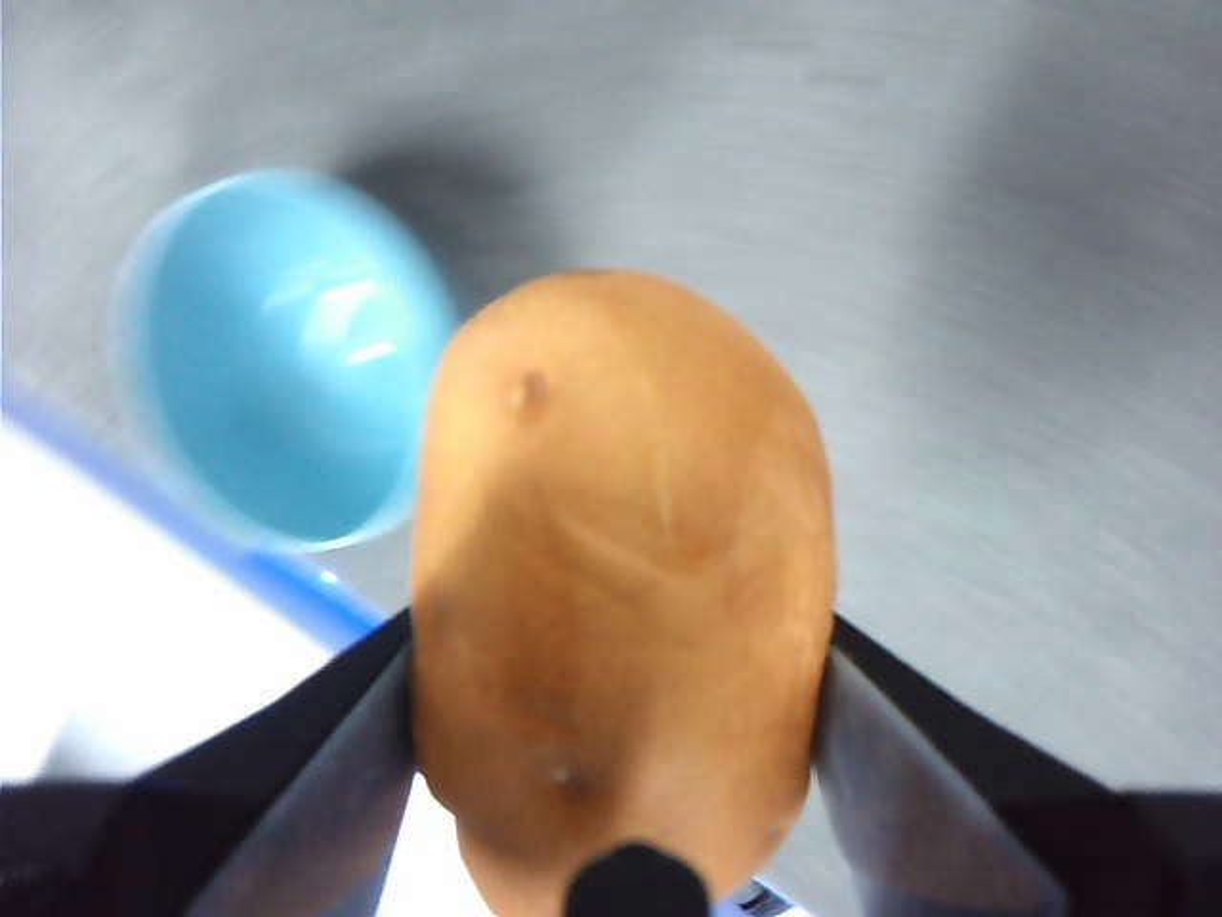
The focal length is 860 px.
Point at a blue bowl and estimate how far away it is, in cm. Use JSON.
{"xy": [277, 352], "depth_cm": 32.1}
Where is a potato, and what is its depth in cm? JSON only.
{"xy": [621, 575], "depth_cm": 9.4}
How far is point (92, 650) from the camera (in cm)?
39.9
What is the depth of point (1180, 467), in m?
0.252
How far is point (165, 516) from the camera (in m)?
0.371
